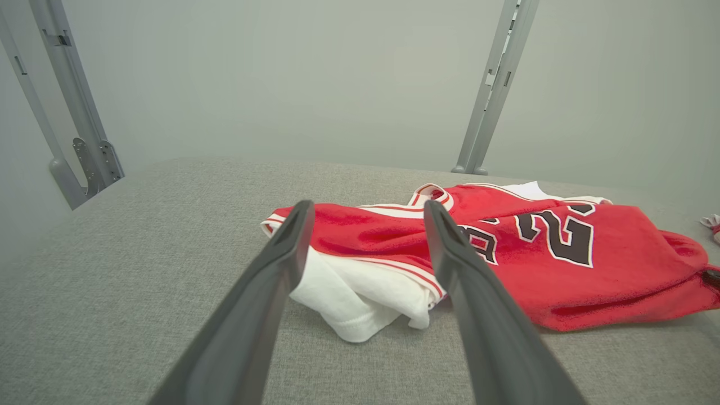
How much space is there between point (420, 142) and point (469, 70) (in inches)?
8.23

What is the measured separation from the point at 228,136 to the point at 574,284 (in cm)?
77.0

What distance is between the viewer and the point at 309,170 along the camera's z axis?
41.3 cm

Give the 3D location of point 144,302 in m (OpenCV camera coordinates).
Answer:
(-0.165, 0.084, 0.204)

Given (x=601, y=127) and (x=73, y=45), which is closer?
(x=73, y=45)

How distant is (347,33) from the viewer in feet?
2.014

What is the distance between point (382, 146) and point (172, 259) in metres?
0.595

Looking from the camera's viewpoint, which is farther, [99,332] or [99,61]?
[99,61]

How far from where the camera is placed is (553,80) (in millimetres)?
672

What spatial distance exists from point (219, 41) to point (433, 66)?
1.648 ft

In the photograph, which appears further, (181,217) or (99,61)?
(99,61)

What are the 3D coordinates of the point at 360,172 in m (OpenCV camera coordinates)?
(0.003, -0.032, 0.422)

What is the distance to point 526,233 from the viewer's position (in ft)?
0.784

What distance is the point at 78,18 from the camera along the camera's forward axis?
56.8cm

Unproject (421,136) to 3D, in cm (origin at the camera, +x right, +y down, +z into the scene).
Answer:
(17.0, -15.5, 74.3)

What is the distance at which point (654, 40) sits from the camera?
2.035 ft

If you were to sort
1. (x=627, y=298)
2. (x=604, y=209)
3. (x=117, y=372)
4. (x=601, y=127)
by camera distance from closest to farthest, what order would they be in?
(x=117, y=372), (x=627, y=298), (x=604, y=209), (x=601, y=127)

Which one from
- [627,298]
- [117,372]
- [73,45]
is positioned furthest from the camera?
[73,45]

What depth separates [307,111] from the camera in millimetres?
702

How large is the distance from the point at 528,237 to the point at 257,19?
667 millimetres

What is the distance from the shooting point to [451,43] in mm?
629

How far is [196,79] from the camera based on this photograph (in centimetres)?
65.4

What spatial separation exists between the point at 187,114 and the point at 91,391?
2.270ft
